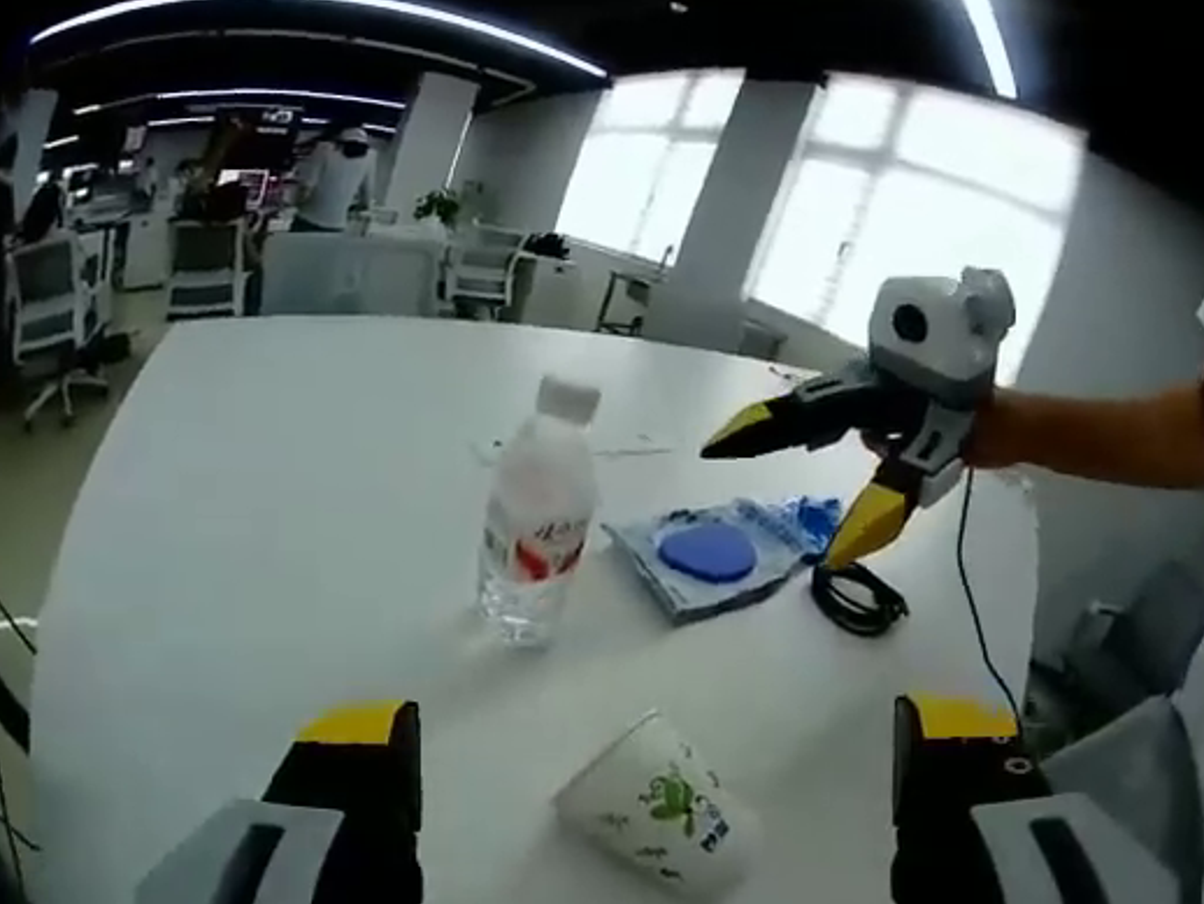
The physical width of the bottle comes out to 5.7 cm.
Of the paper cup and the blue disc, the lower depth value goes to the paper cup.
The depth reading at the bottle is 25.1 cm.
